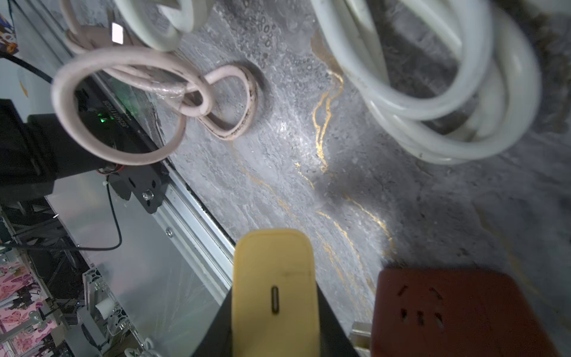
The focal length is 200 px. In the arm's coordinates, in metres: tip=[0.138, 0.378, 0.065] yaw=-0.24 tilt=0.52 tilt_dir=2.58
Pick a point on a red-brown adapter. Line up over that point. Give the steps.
Red-brown adapter: at (457, 312)
Going straight down, the gripper lands at: (317, 229)
Gap right in the picture ≈ 0.073 m
Gap up in the picture ≈ -0.002 m
Picture right, in the arm's axes = (cos(yaw), sin(yaw)) = (cos(-0.24), sin(-0.24)) = (0.971, -0.238)
Picture up, in the arm's axes = (-sin(yaw), cos(yaw)) = (0.238, 0.971)
Move = gap right × picture right + gap up × picture up = 0.073 × (0.971, -0.238) + (-0.002) × (0.238, 0.971) = (0.070, -0.019) m
Goal = tip + move = (0.138, 0.378) + (0.070, -0.019) = (0.208, 0.359) m
Length of the move = √(0.070² + (-0.019)²) = 0.073 m
Already lined up (within 0.02 m)? 0.073 ≥ 0.02, so no
